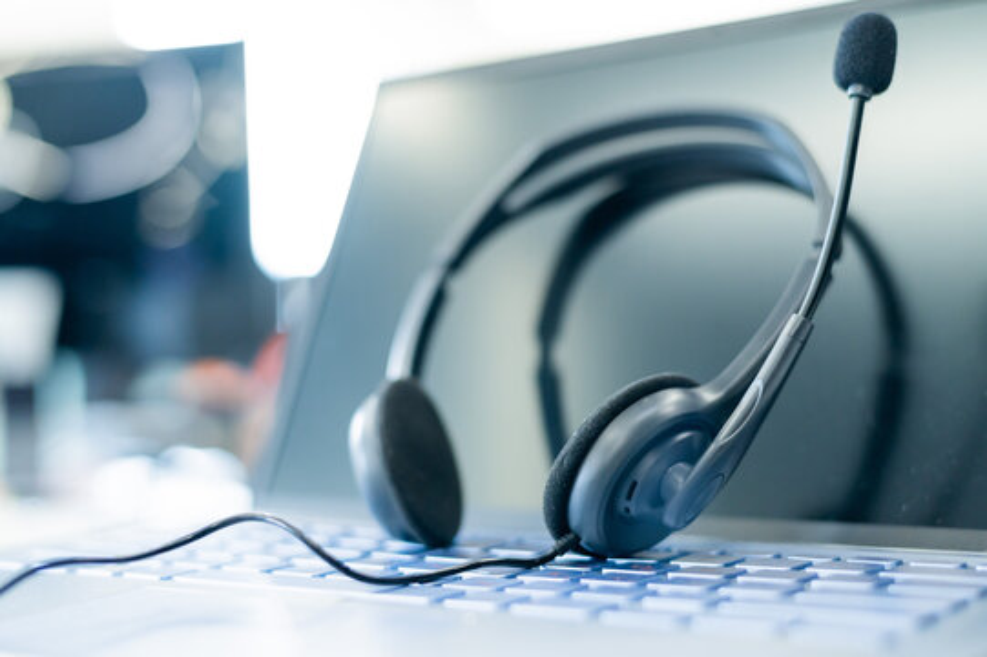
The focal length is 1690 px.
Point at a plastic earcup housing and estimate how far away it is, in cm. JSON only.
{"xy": [639, 469], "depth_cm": 50.2}
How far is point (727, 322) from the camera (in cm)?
60.0
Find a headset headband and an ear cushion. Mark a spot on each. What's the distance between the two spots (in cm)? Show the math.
Headset headband: at (632, 188), depth: about 65.1 cm
Ear cushion: at (407, 464), depth: about 55.6 cm
Gap in the image plane: about 12.8 cm
Depth gap = 65.1 - 55.6 = 9.5 cm
Total distance = sqrt(gap in the image plane^2 + depth gap^2) = sqrt(12.8^2 + 9.5^2) = 15.9 cm
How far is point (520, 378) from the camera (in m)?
0.638
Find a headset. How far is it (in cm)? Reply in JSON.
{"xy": [650, 413], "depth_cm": 50.0}
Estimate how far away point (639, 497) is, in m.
0.504
